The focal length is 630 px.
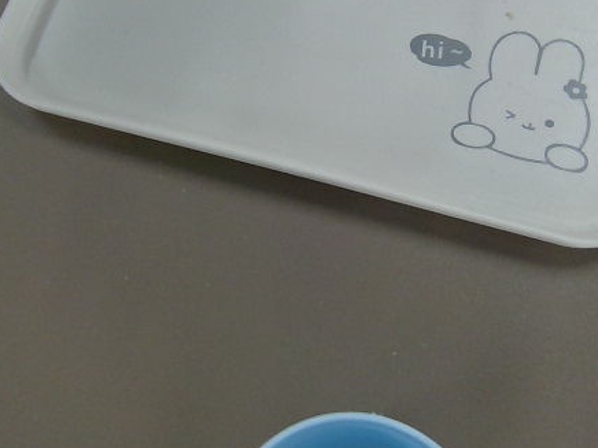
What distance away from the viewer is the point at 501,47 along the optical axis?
0.289 meters

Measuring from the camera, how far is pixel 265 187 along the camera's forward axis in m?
0.284

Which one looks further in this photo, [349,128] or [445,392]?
[349,128]

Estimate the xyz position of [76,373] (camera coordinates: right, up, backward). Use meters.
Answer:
(-0.093, -0.063, -0.271)

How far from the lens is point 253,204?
0.927 ft

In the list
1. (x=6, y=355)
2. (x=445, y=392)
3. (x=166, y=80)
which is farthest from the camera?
(x=166, y=80)

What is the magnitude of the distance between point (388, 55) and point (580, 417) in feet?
0.578

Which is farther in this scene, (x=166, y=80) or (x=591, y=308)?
(x=166, y=80)

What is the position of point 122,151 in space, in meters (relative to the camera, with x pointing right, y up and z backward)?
(-0.081, 0.034, -0.296)

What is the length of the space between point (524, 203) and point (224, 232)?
0.131 metres

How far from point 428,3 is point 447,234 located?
11.4cm

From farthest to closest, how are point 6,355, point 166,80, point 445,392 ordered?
point 166,80
point 6,355
point 445,392

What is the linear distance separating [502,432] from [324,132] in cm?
14.7

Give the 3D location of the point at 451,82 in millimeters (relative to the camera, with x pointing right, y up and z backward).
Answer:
(70, 65, -287)

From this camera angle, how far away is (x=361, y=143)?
0.284m

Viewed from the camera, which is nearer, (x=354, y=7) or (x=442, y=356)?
(x=442, y=356)

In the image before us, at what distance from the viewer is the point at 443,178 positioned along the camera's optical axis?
0.275 meters

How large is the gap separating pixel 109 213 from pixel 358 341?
4.92 inches

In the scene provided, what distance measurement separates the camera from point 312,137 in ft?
0.940

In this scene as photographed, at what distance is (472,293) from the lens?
26.3 cm

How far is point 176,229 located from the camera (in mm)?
283

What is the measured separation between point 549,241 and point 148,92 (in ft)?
0.630

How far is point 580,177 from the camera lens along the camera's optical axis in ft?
0.884
